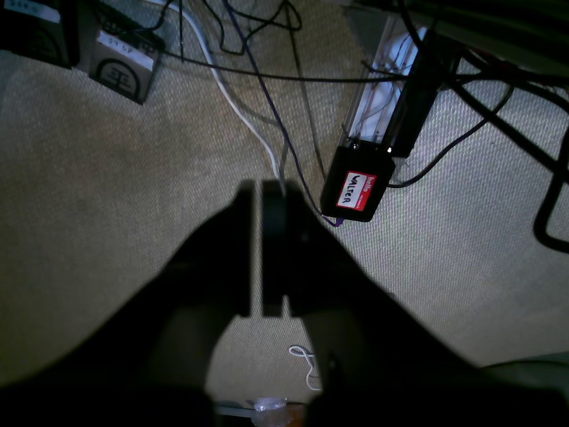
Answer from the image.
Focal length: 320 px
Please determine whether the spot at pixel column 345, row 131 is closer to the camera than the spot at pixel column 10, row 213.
Yes
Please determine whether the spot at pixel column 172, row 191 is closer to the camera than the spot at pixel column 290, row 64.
No
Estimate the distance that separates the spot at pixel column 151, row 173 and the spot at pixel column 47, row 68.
222 millimeters
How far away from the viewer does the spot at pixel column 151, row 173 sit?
580 millimeters
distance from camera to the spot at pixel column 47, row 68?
482 millimeters
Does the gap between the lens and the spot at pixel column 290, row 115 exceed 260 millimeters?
Yes
